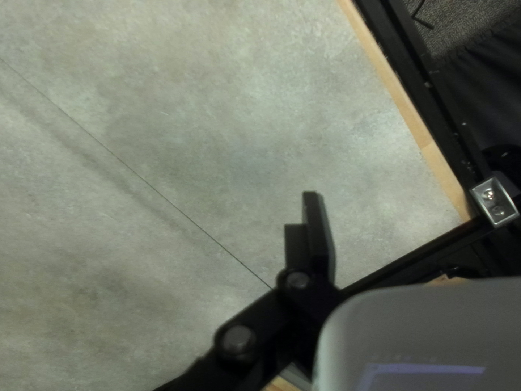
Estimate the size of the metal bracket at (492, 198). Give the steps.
True size ≈ 3.4 cm
Edges: (482, 182), (507, 222)
Size in the image = √((507 - 482)² + (222 - 182)²) = 47 px
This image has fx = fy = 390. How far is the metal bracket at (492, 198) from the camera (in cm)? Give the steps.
Depth = focal length · true size / size in the image = 390 · 3.4 / 47 = 28.2 cm
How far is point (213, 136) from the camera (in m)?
0.250
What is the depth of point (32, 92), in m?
0.229
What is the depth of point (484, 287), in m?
0.081
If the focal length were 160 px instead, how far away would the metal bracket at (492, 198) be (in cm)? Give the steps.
Depth = focal length · true size / size in the image = 160 · 3.4 / 47 = 11.6 cm
